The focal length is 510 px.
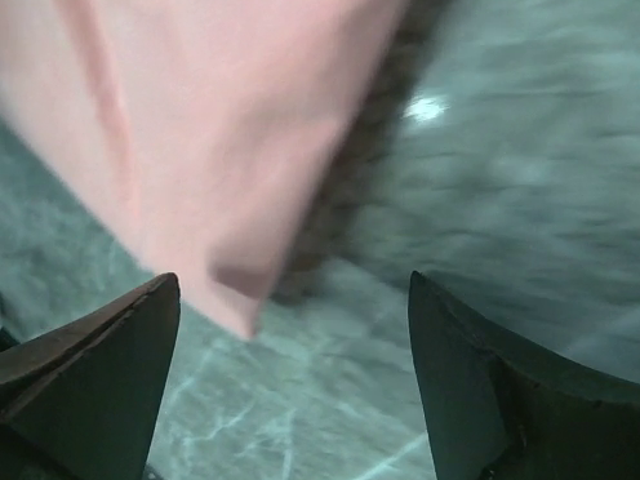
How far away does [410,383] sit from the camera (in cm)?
16.9

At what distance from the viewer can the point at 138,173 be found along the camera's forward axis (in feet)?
0.547

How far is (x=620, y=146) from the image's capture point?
0.107 meters

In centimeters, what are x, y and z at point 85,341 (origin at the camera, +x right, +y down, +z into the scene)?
(-4.3, 1.9, 9.3)

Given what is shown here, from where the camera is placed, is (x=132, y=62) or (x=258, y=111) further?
(x=132, y=62)

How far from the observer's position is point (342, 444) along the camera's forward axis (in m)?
0.204

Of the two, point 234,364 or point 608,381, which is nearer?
point 608,381

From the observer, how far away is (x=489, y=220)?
131 millimetres

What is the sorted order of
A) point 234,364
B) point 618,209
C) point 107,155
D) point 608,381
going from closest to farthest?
1. point 608,381
2. point 618,209
3. point 107,155
4. point 234,364

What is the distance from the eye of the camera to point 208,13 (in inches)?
4.84

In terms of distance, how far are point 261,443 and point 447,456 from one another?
15.2 cm

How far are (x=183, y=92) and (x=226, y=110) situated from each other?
1.8 cm

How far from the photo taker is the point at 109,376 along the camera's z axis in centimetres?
9.7

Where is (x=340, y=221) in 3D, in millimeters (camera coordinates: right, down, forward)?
(6, -6, 159)

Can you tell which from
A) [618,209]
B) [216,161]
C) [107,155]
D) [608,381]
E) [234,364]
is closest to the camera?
[608,381]

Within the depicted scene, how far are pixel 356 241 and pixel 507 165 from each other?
5.3 cm

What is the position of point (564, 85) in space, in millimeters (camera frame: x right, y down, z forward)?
(53, -33, 108)

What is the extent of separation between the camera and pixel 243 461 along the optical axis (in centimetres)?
25.7

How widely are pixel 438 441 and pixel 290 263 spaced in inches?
3.29

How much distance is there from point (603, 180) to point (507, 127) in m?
0.024

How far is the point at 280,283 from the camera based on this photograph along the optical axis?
187 mm

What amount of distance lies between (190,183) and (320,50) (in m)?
0.062

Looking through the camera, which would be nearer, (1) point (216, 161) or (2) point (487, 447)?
(2) point (487, 447)
